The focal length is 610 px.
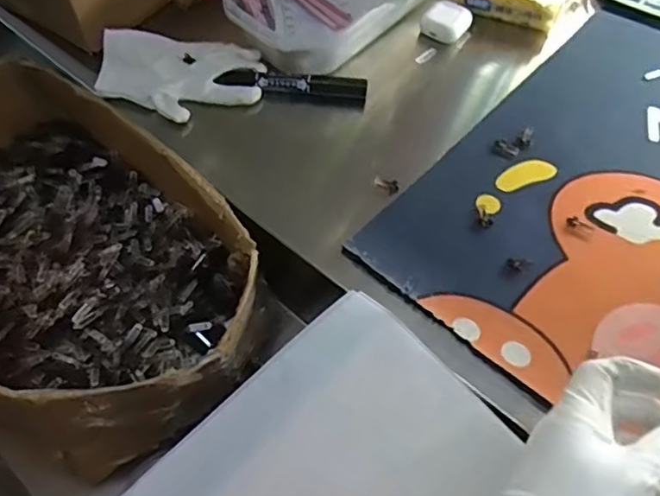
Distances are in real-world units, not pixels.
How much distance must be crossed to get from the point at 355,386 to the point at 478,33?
1.458 feet

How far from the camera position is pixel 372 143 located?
723 mm

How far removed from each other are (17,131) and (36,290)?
0.908 feet

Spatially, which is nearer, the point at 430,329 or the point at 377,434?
the point at 377,434

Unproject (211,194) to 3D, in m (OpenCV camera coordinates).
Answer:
(-0.109, -0.049, 0.557)

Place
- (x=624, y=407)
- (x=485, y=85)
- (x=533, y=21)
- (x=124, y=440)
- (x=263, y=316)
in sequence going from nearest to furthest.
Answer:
(x=624, y=407) → (x=124, y=440) → (x=263, y=316) → (x=533, y=21) → (x=485, y=85)

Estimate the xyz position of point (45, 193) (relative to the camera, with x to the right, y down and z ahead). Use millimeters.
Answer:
(-315, -60, 656)

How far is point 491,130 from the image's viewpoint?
22.94 inches

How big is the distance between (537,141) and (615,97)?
97 millimetres

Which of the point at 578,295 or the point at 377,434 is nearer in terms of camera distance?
the point at 377,434

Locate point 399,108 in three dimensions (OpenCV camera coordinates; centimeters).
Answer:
(8.1, -16.2, 72.6)

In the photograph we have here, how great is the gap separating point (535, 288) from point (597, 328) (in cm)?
5.3

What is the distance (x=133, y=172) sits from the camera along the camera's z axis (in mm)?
657

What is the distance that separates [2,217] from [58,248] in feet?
0.273

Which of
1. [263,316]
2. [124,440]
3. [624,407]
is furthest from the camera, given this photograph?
[263,316]

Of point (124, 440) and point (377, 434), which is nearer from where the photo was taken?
point (377, 434)

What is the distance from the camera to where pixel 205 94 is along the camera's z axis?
608 mm

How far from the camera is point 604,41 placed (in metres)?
0.653

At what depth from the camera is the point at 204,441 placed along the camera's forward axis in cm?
40.6

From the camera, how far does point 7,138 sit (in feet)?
2.450

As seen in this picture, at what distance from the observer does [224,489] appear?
1.293 feet

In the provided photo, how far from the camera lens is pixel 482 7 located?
671mm

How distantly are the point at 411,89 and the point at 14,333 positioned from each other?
50.6 cm
